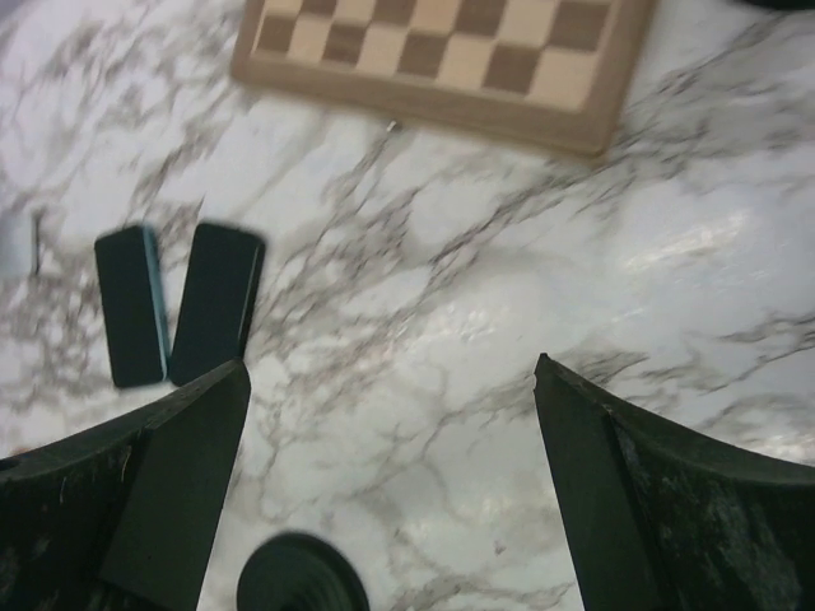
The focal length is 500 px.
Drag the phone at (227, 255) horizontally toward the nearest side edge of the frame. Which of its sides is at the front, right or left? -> left
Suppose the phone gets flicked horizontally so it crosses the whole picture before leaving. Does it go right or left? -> right
